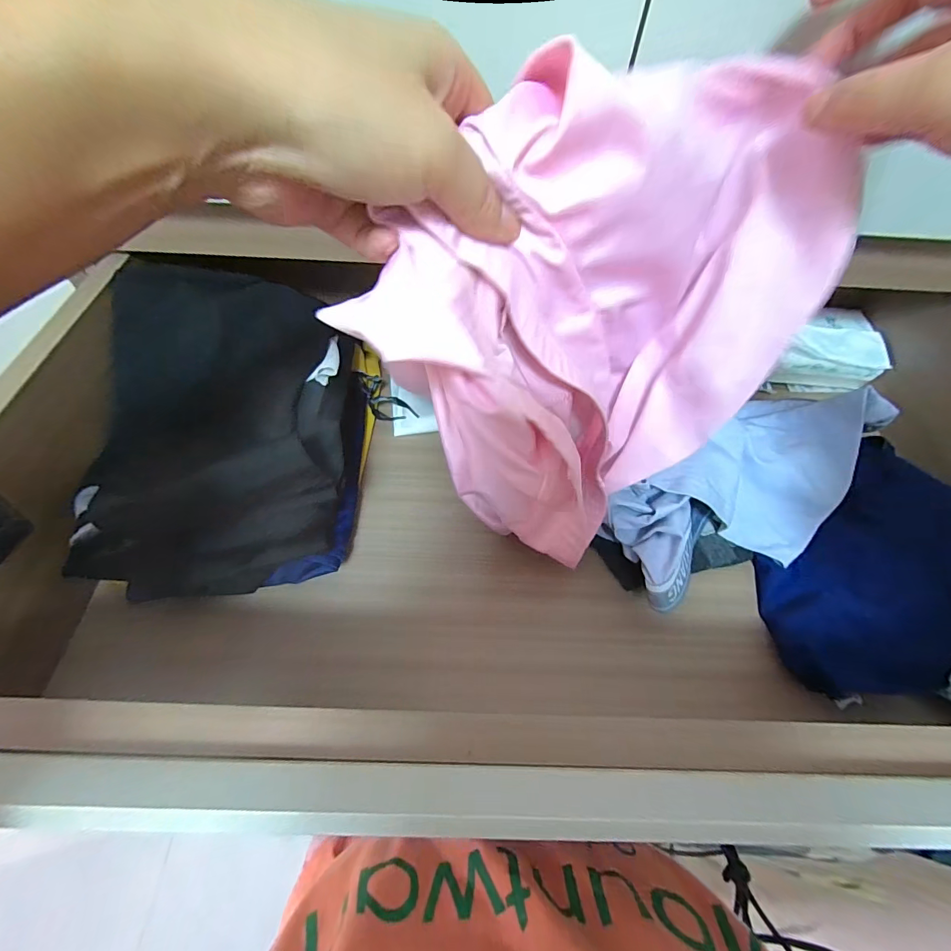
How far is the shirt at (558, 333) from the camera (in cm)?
23.0
